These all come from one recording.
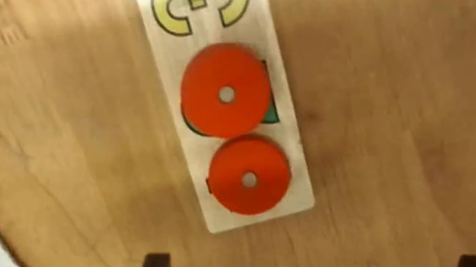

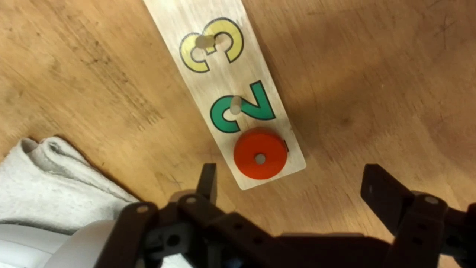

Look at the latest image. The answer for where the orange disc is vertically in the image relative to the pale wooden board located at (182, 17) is down.
